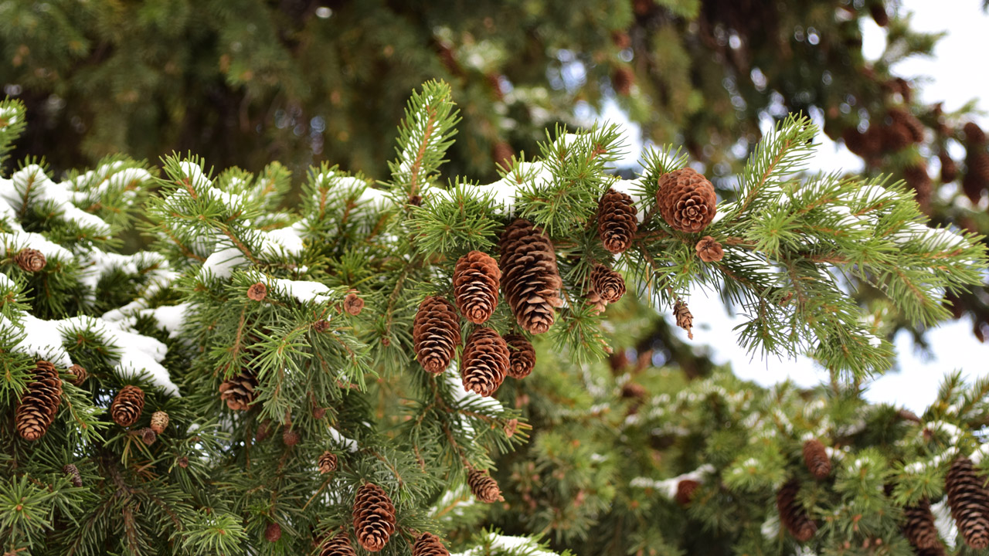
Tell me how long the hanging pine cone at <530, 276> is, end to end. 8 centimetres
Can the hand, opened 1.9 centimetres, get around the hanging pine cone at <530, 276>? No
Quick one: depth of the hanging pine cone at <530, 276>? 54 centimetres
